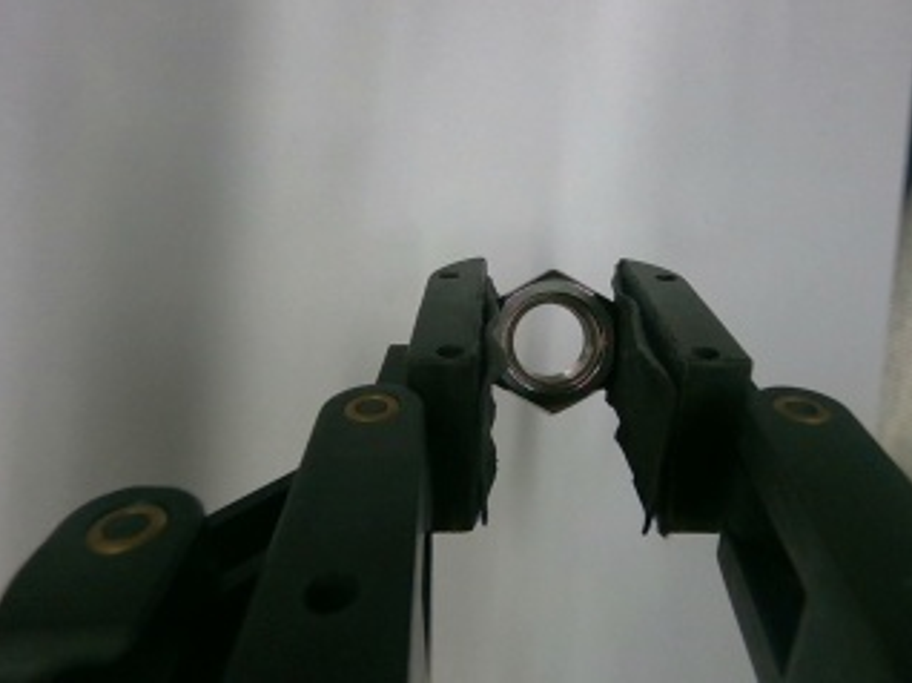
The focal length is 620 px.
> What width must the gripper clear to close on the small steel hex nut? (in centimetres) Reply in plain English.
The small steel hex nut is roughly 2.1 cm across.
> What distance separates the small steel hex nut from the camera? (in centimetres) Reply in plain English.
From the lens, the small steel hex nut is about 10.2 cm away.
